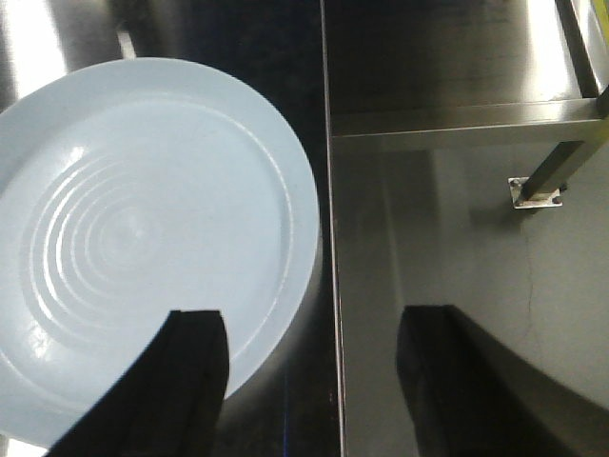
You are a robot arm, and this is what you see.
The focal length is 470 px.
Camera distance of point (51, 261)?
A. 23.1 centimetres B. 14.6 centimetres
A.
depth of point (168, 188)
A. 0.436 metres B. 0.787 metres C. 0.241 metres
C.
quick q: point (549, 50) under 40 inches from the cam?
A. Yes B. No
A.
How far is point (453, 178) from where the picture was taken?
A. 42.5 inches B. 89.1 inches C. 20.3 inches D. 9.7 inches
A.
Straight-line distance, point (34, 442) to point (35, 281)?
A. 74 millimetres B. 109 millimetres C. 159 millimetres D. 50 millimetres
A.
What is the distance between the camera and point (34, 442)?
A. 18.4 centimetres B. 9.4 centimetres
A.
